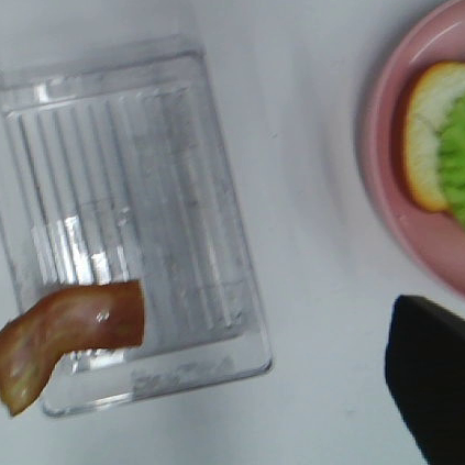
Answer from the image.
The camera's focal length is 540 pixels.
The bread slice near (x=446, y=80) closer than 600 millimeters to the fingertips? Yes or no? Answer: yes
